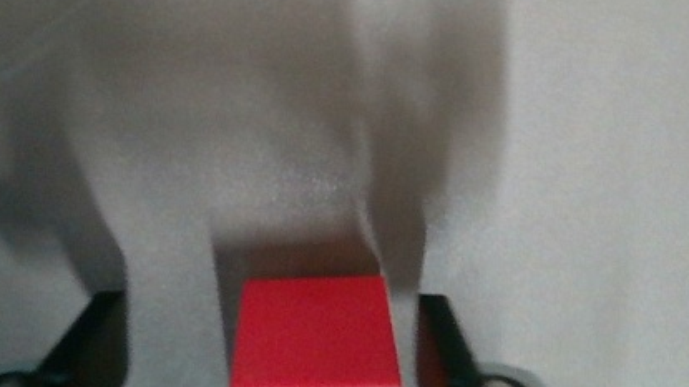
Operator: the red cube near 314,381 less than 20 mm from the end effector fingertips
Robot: no
